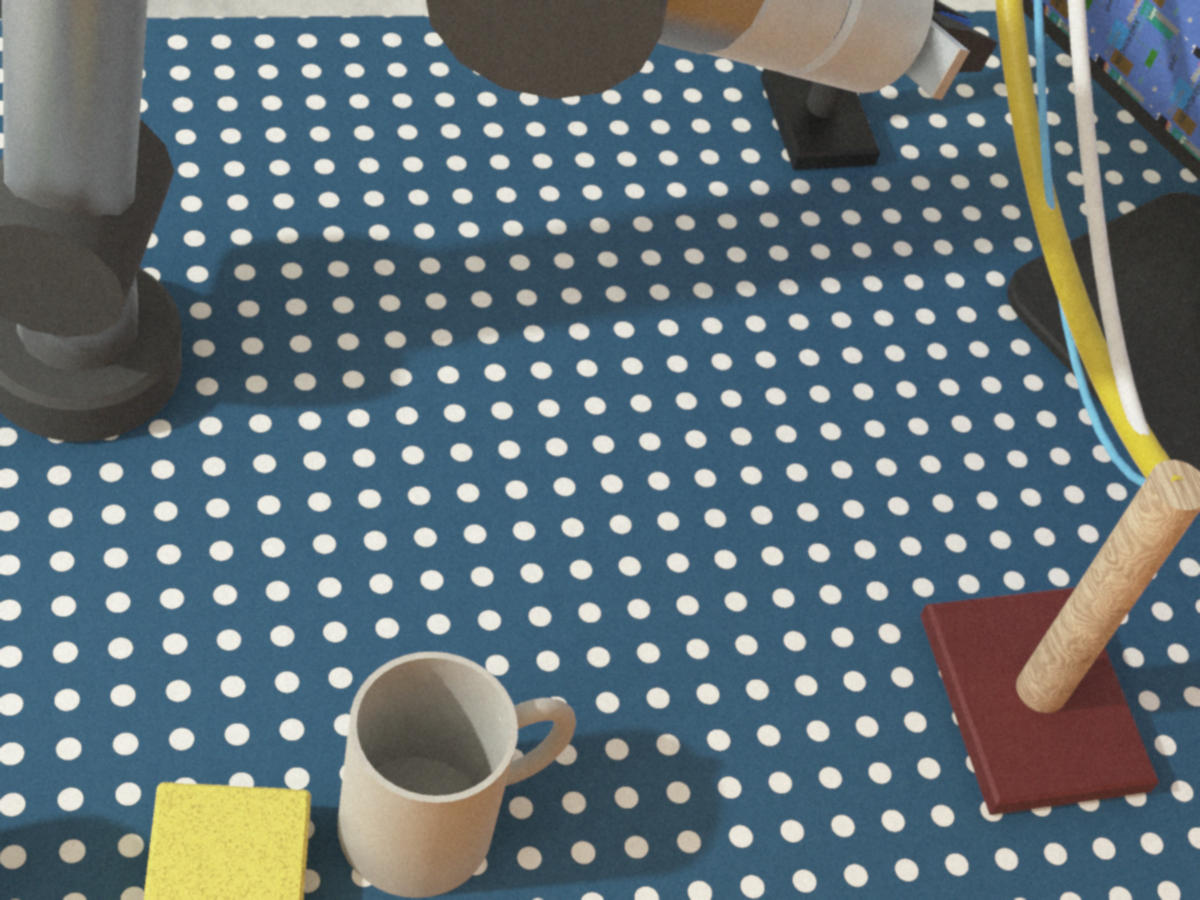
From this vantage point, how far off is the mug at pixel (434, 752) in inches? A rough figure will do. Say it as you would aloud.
thirty-eight inches
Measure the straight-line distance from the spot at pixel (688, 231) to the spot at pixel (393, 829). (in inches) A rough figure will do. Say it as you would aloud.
eighteen inches
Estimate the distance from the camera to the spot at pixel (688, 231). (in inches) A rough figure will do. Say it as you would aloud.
forty-seven inches
